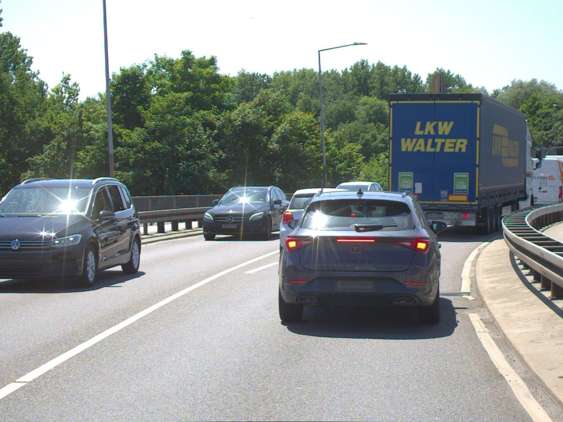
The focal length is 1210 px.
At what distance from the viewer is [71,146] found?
2657 inches

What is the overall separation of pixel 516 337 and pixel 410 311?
106cm

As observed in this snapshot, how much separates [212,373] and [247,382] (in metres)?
0.56

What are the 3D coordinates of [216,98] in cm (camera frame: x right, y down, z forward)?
(-369, -638, 6856)

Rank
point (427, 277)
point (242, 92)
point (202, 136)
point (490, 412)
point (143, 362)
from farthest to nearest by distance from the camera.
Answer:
point (242, 92) → point (202, 136) → point (427, 277) → point (143, 362) → point (490, 412)

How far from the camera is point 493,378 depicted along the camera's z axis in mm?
9461

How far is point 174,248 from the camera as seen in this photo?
28.8m

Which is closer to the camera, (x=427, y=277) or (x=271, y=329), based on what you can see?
(x=427, y=277)

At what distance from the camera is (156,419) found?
8.00 m

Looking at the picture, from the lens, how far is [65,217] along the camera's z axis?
18552mm

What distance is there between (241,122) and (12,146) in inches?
674

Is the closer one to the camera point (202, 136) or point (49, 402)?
point (49, 402)

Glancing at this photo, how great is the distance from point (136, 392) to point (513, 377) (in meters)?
2.95

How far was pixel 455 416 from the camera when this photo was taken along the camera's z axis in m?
8.04

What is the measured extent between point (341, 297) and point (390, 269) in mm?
552

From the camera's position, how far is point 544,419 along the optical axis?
308 inches

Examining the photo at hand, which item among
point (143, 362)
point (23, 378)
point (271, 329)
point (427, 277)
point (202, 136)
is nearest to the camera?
point (23, 378)

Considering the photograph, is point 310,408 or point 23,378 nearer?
point 310,408

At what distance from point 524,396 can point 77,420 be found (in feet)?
10.4

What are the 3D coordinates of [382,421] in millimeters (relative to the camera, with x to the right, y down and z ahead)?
(661, 1369, 7900)

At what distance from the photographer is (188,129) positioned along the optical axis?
60713 mm

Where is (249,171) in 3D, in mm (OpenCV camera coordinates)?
(-1673, -2021, 62359)

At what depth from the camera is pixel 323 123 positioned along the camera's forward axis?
2602 inches
